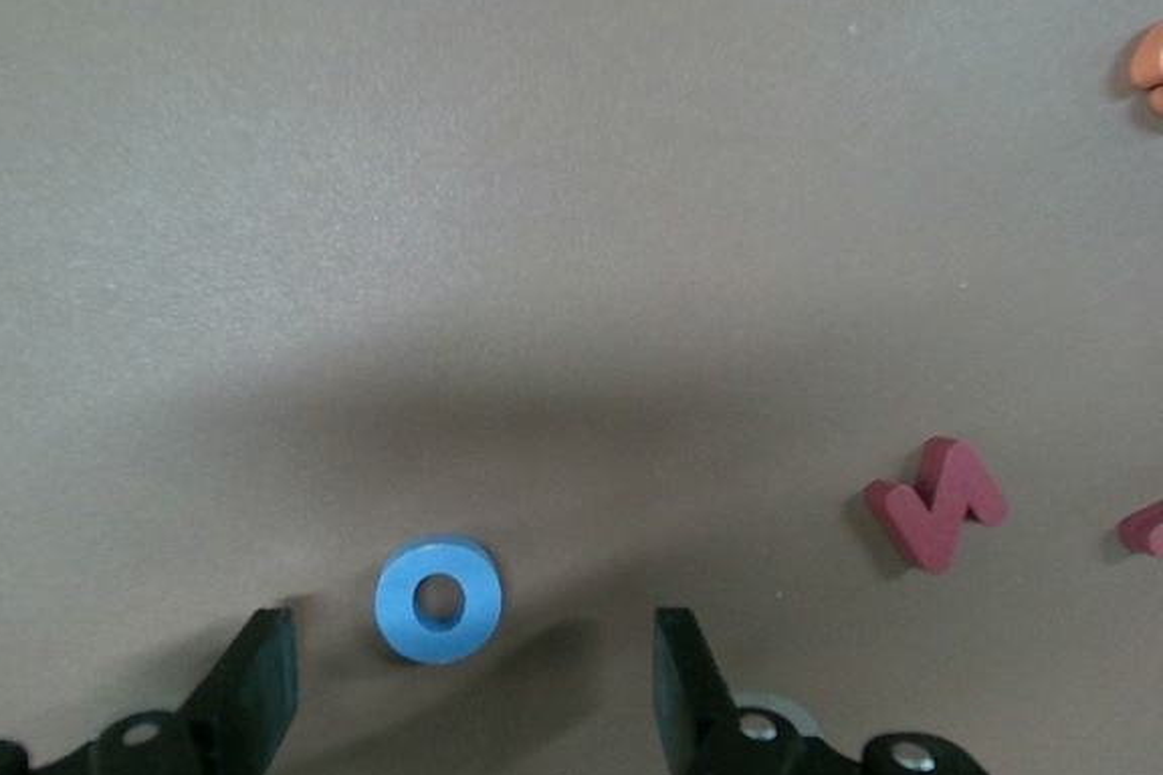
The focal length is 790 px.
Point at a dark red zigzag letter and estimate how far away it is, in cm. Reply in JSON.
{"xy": [933, 503], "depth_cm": 17.0}
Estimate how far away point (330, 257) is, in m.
0.157
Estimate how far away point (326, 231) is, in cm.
15.7
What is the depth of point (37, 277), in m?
0.150
